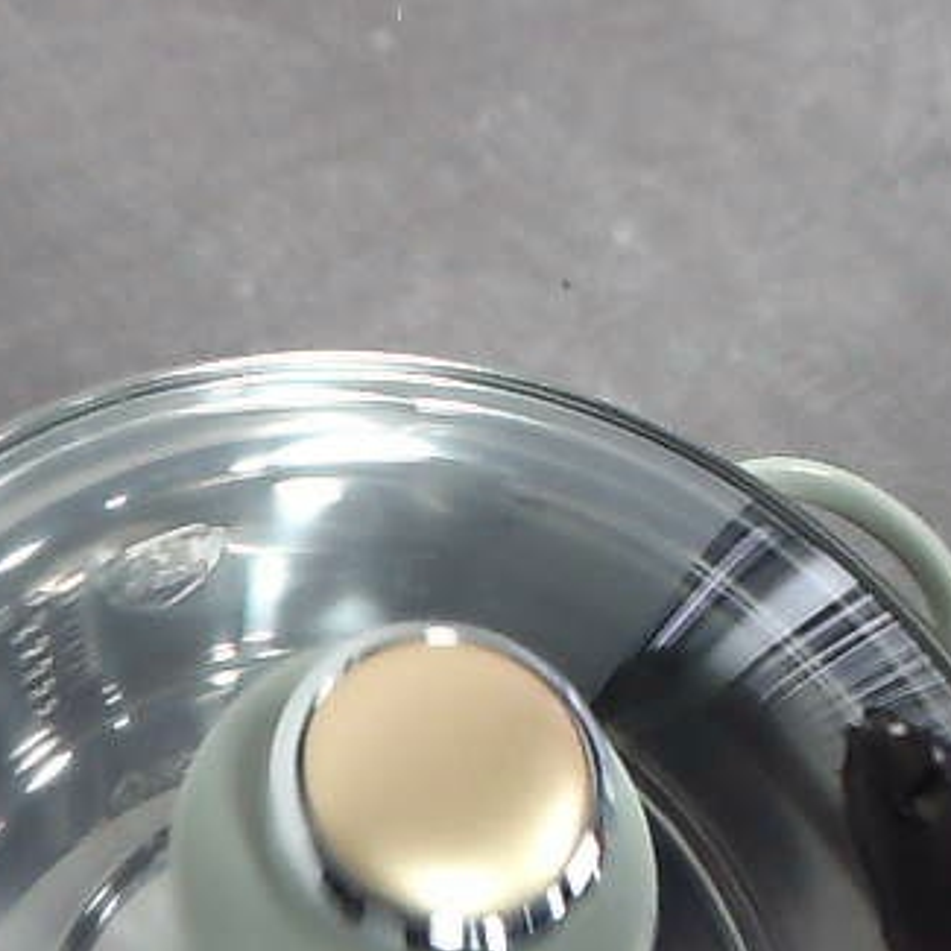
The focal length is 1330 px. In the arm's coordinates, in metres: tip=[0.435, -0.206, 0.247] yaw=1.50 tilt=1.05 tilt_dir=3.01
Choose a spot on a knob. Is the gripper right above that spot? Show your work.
Knob: pixel (440, 885)
Where the gripper would land: (365, 942)
Gap right in the picture ≈ 0.010 m
Gap up in the picture ≈ 0.006 m
Picture right, in the arm's axes = (cos(yaw), sin(yaw)) = (cos(1.50), sin(1.50)) = (0.071, 0.997)
Picture up, in the arm's axes = (-sin(yaw), cos(yaw)) = (-0.997, 0.071)
Move = gap right × picture right + gap up × picture up = 0.010 × (0.071, 0.997) + 0.006 × (-0.997, 0.071) = (-0.005, 0.010) m
New position = tip + move = (0.435, -0.206) + (-0.005, 0.010) = (0.430, -0.196) m
Distance to move = √((-0.005)² + 0.010²) = 0.011 m
Lined up (within 0.02 m)? 0.011 < 0.02, so yes
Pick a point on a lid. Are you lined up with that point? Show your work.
Lid: pixel (153, 580)
Where the gripper would land: (365, 942)
Gap right in the picture ≈ -0.041 m
Gap up in the picture ≈ 0.100 m
Picture right, in the arm's axes = (cos(yaw), sin(yaw)) = (cos(1.50), sin(1.50)) = (0.071, 0.997)
Picture up, in the arm's axes = (-sin(yaw), cos(yaw)) = (-0.997, 0.071)
Move = gap right × picture right + gap up × picture up = -0.041 × (0.071, 0.997) + 0.100 × (-0.997, 0.071) = (-0.103, -0.034) m
New position = tip + move = (0.435, -0.206) + (-0.103, -0.034) = (0.332, -0.240) m
Distance to move = √((-0.103)² + (-0.034)²) = 0.108 m
Lined up (within 0.02 m)? 0.108 ≥ 0.02, so no
